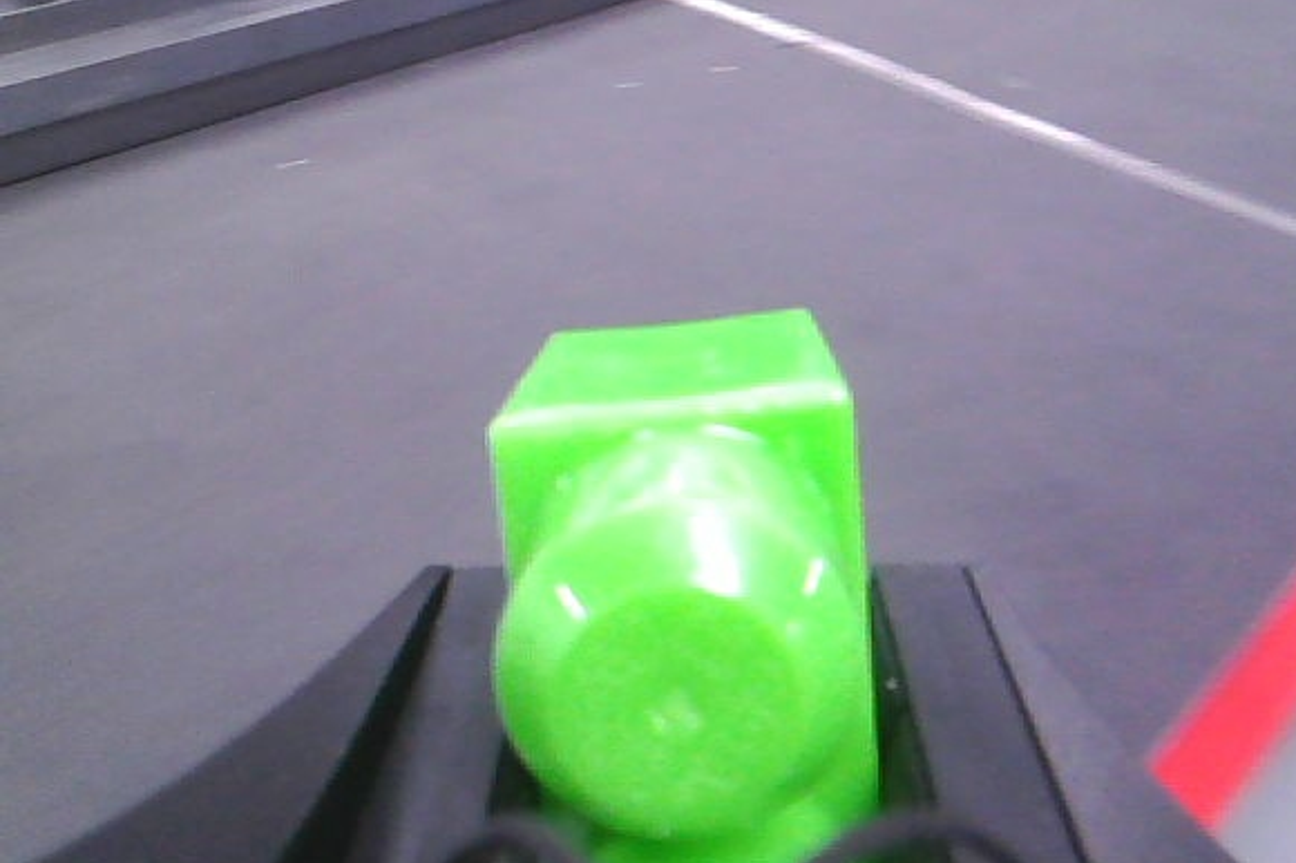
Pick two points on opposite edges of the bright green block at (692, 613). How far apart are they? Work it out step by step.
Actual size ≈ 3.2 cm
Endpoints: (504, 623), (866, 604)
Size in pixels = √((866 − 504)² + (623 − 604)²) = 362 px
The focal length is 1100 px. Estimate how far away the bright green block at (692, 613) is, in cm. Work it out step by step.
Distance = focal length × actual size ÷ size in pixels = 1100 × 3.2 ÷ 362 = 9.7 cm
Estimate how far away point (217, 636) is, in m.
0.53
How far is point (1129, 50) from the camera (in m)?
1.11
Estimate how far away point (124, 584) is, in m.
0.56
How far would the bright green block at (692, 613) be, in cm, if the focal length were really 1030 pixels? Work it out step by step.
Distance = focal length × actual size ÷ size in pixels = 1030 × 3.2 ÷ 362 = 9.1 cm
